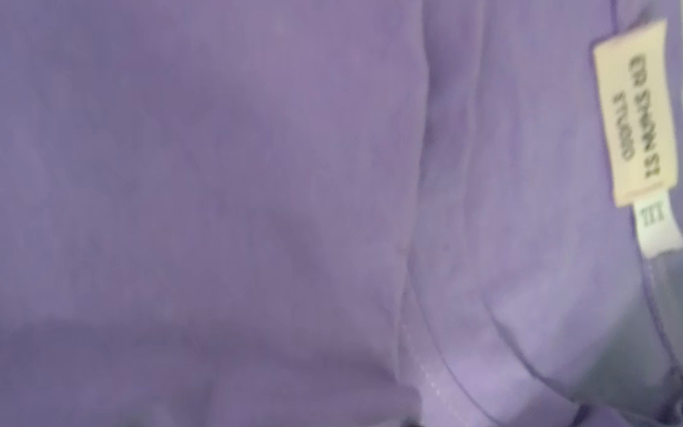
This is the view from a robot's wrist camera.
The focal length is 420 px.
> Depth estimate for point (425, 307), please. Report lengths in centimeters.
Depth: 10.6 centimeters.
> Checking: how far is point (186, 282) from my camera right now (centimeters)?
It's about 8.2 centimeters away.
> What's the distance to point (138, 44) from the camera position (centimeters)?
I'd say 7.3 centimeters.
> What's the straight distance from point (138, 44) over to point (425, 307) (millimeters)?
About 83 millimeters, straight-line.
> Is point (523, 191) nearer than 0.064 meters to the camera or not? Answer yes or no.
no
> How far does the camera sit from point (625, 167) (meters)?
0.116 meters or so.
